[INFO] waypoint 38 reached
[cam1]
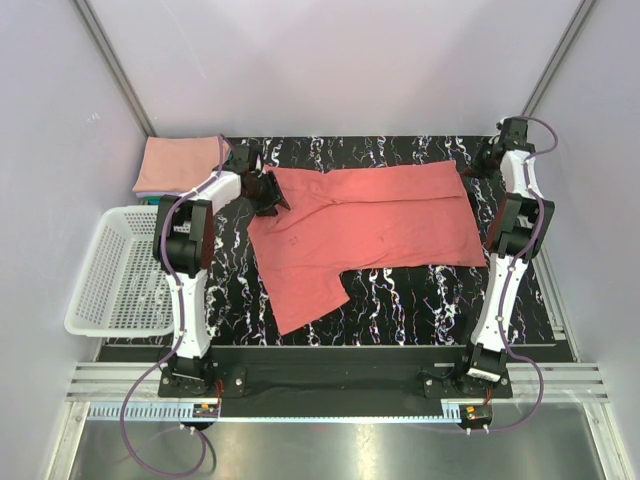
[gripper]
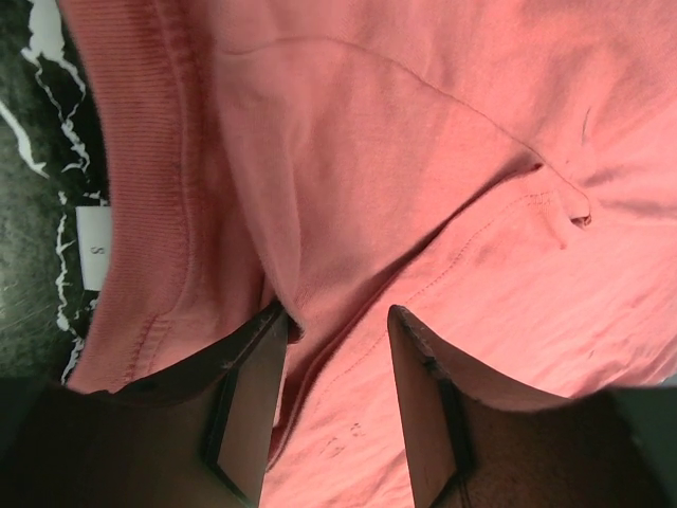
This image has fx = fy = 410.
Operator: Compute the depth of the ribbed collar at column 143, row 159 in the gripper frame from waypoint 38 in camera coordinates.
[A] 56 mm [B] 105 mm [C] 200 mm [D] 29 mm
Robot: [B]
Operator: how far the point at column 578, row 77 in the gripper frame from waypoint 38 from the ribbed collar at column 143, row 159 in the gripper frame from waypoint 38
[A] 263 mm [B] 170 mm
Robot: [B]
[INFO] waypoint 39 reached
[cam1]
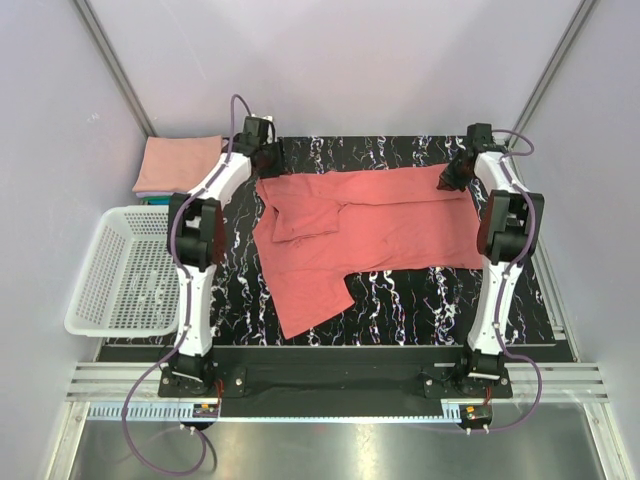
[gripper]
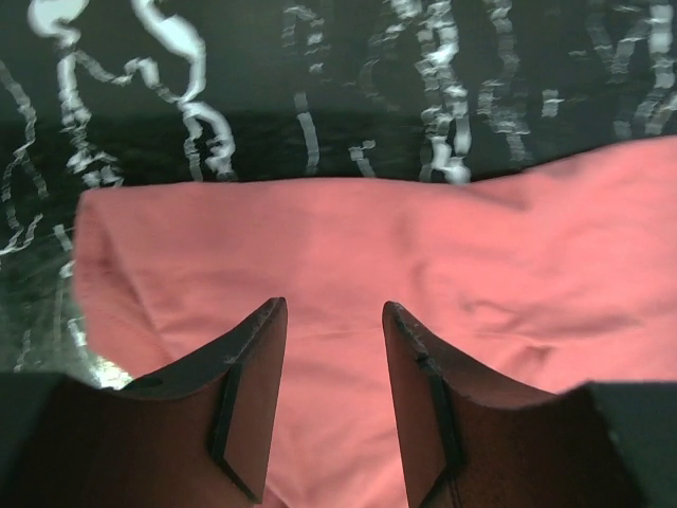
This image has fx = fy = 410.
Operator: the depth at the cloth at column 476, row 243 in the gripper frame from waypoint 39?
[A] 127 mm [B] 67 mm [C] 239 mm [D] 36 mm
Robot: [C]
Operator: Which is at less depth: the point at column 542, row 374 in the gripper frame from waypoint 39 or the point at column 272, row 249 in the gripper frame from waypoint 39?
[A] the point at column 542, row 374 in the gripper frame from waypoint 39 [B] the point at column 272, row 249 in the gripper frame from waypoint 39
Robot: [B]
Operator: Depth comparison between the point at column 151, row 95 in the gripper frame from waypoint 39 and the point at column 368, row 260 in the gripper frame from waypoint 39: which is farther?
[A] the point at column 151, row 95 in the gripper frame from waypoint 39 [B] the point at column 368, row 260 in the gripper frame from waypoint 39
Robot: [B]
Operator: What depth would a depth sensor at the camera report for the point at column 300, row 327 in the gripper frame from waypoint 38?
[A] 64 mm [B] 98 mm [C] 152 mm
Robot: [C]
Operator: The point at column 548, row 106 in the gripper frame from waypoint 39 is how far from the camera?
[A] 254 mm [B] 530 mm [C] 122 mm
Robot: [A]
